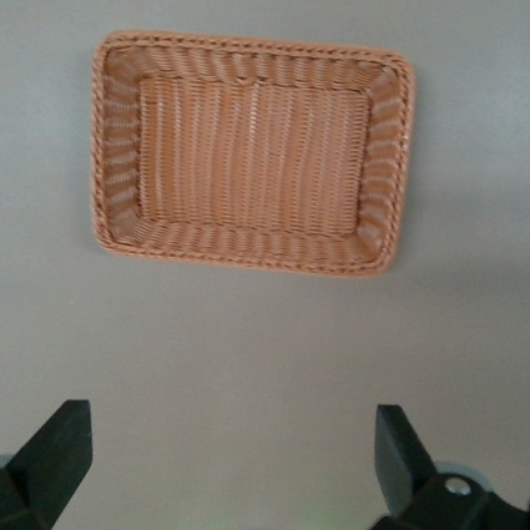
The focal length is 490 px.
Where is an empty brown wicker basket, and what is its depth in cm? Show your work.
Pixel: (100, 145)
Endpoints: (93, 142), (405, 165)
Size in the image = sqrt((405 - 93)^2 + (165 - 142)^2) = 313 px
True size: about 34.3 cm
Depth = focal length * true size / size in the image = 490 * 34.3 / 313 = 53.7 cm
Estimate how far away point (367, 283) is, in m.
0.612
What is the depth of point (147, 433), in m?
0.669
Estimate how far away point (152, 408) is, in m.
0.661
